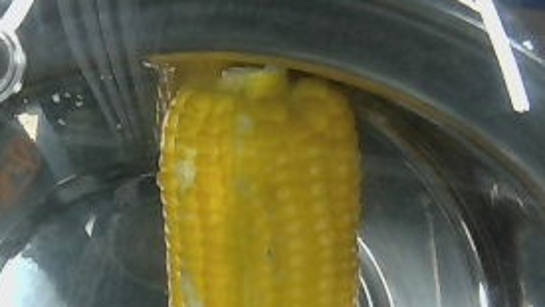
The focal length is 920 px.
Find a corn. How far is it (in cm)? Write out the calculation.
Pixel: (260, 149)
Edge pixels: (166, 224), (358, 228)
Apparent span = √((358 - 166)² + (228 - 224)²) = 192 px
Physical span ≈ 4.8 cm
Depth = focal length × physical span / apparent span = 920 × 4.8 / 192 = 23.0 cm
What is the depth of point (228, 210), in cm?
22.0
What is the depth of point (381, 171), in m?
0.265
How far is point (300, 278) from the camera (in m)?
0.223
